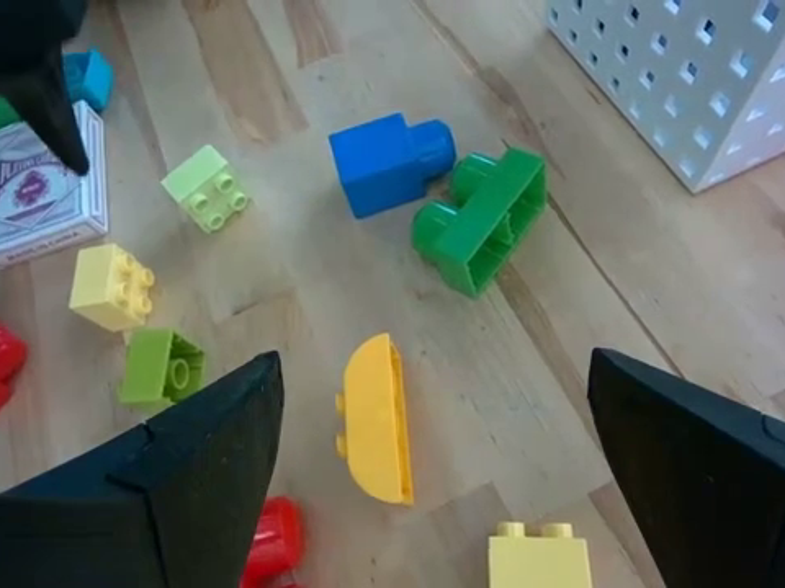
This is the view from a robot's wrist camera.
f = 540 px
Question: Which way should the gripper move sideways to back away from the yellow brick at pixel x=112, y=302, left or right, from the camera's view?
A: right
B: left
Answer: A

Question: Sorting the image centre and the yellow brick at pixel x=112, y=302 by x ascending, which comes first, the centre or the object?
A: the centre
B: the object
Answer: B

